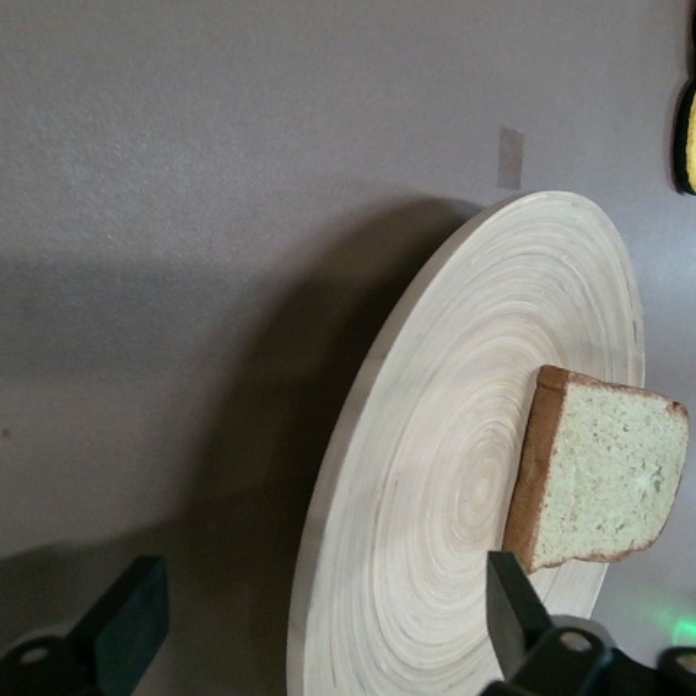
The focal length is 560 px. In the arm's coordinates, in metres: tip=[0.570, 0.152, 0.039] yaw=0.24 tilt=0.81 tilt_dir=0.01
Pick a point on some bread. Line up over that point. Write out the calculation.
Bread: pixel (602, 453)
Going straight down, the gripper lands at: (313, 557)
Error right in the image ≈ 0.224 m
Error up in the image ≈ -0.041 m (measured parallel to the ground, though from here the point appears above the landing spot)
Image right, in the arm's axes = (cos(yaw), sin(yaw)) = (cos(0.24), sin(0.24)) = (0.971, 0.238)
Image up, in the arm's axes = (-sin(yaw), cos(yaw)) = (-0.238, 0.971)
Move = error right × image right + error up × image up = 0.224 × (0.971, 0.238) + (-0.041) × (-0.238, 0.971) = (0.227, 0.014) m
New position = tip + move = (0.570, 0.152) + (0.227, 0.014) = (0.797, 0.166) m
Distance to move = √(0.227² + 0.014²) = 0.227 m
Already lined up (within 0.02 m)? 0.227 ≥ 0.02, so no
